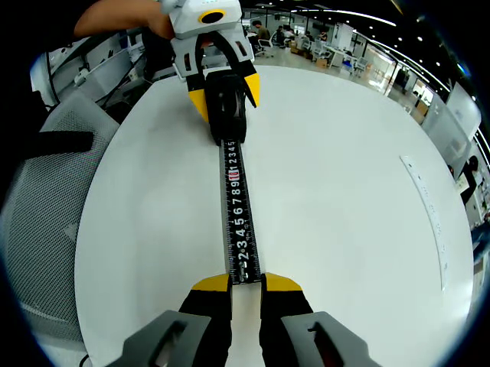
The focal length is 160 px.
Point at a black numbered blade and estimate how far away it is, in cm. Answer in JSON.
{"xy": [240, 235], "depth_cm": 13.1}
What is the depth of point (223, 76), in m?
0.156
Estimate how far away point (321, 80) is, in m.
0.354
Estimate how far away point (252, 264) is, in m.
0.117
